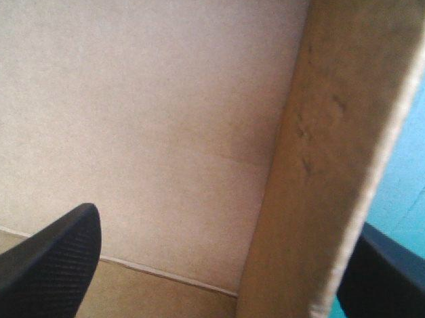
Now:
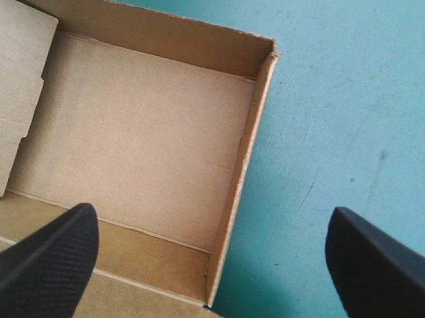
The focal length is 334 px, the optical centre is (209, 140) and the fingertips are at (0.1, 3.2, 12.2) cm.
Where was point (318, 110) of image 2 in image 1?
out of view
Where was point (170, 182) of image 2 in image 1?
[156, 190]
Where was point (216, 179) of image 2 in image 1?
[237, 184]
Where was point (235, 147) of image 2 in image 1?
[271, 126]
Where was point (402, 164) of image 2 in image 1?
out of view
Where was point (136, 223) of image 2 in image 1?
[112, 251]
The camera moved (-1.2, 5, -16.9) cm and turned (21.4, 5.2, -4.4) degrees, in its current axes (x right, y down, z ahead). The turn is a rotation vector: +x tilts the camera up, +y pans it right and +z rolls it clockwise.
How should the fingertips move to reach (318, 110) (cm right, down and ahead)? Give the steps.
Same point in image 1: out of view, so can't triangulate
Depth ≈ 32.8 cm
Right of the camera = (x - centre x) · depth / focal length = (318 - 209) · 32.8 / 334 = 10.7 cm
Down from the camera = (y - centre y) · depth / focal length = (110 - 140) · 32.8 / 334 = -2.9 cm
From the fingertips = (right, down, depth) - fingertips = (10.7, -2.9, 32.8) - (0.1, 3.2, 12.2) = (10.6, -6.1, 20.6) cm
Is that point where the fingertips would close? no
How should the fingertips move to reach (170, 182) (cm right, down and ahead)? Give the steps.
Same point in image 1: (156, 190)
Lens distortion: small
Corrected for the turn = (156, 190) rotated by (-21.4, -5.2, 4.4) degrees = (105, 328)
Parallax in y = 328 - 182 = 146 px
Pixels from centre = 328 - 140 = 188 px
Depth = (focal length · move down - pixels from centre · move ahead) / parallax = (334 · 5 - 188 · (-16.9)) / 146 = (1670 - (-3177.2)) / 146 = 4847.2 / 146 = 33.2 cm
Right of the camera = (x - centre x) · depth / focal length = (170 - 209) · 33.2 / 334 = -3.9 cm
Down from the camera = (y - centre y) · depth / focal length = (182 - 140) · 33.2 / 334 = 4.2 cm
From the fingertips = (right, down, depth) - fingertips = (-3.9, 4.2, 33.2) - (0.1, 3.2, 12.2) = (-4.0, 1.0, 21.0) cm
Is that point where the fingertips would close? no
